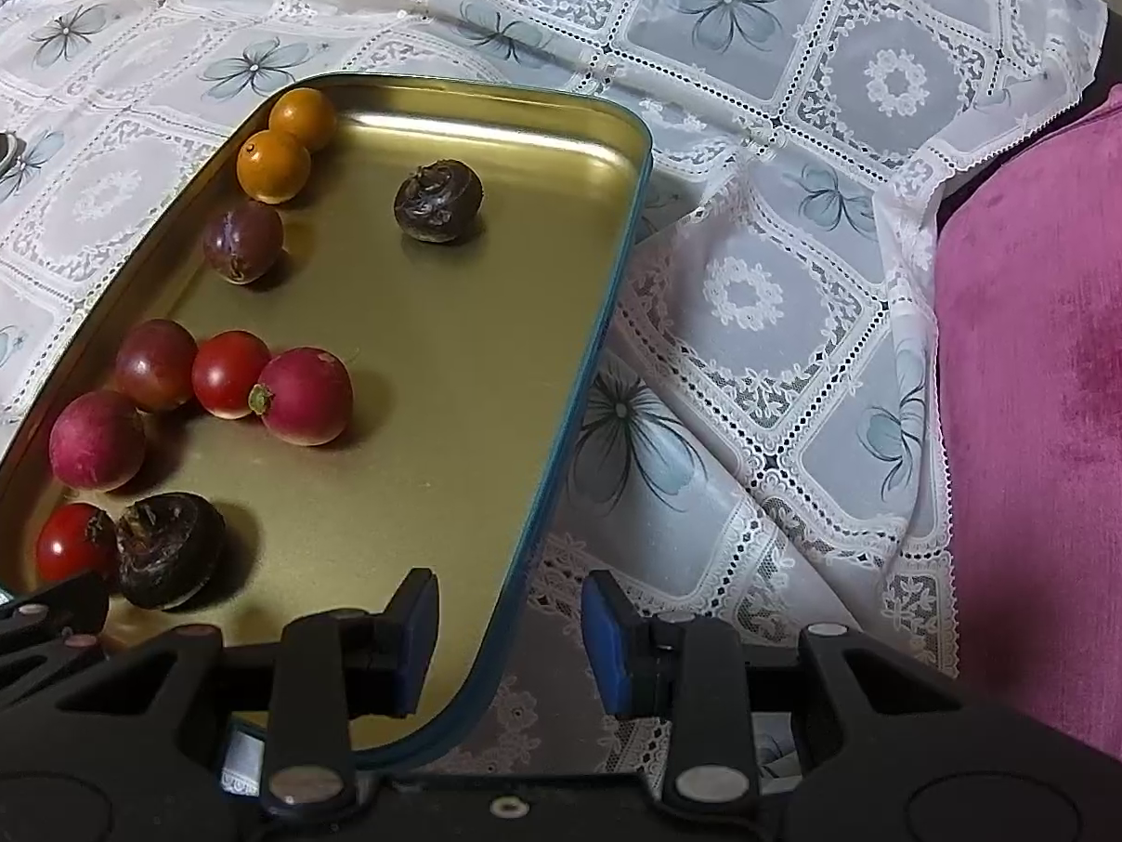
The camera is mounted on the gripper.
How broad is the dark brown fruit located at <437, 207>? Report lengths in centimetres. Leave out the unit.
4.0
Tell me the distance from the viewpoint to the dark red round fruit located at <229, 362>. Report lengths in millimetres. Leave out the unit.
248
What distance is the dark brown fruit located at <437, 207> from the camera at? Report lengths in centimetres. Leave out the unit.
29.9
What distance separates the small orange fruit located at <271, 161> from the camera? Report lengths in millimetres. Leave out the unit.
312
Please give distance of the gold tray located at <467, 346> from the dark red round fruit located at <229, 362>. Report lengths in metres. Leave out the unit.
0.096
